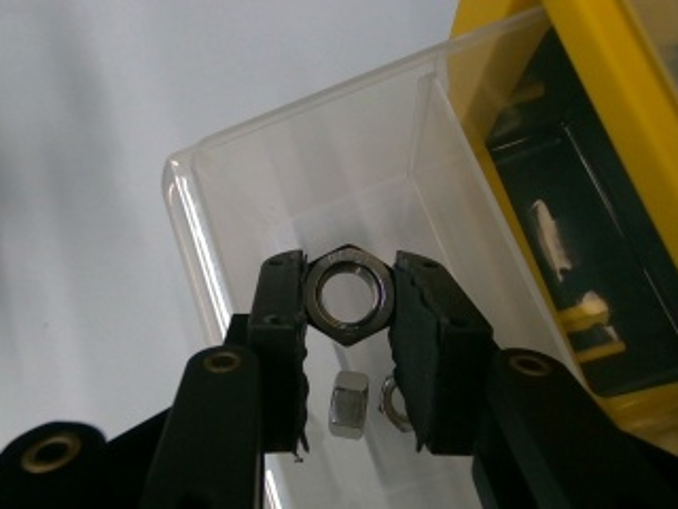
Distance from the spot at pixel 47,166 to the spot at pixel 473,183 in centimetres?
The spot at pixel 473,183 and the spot at pixel 47,166 are 22.7 cm apart.
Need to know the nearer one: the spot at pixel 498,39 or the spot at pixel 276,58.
The spot at pixel 498,39 and the spot at pixel 276,58 differ in depth, and the closer of them is the spot at pixel 498,39.
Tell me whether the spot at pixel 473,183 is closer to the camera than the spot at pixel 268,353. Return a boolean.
False
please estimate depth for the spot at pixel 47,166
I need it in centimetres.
The distance from the camera to the spot at pixel 47,166 is 23.9 cm.
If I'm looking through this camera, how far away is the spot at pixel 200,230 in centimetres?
The spot at pixel 200,230 is at a depth of 12.1 cm.
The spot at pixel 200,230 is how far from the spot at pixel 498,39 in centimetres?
The distance from the spot at pixel 498,39 to the spot at pixel 200,230 is 9.6 cm.
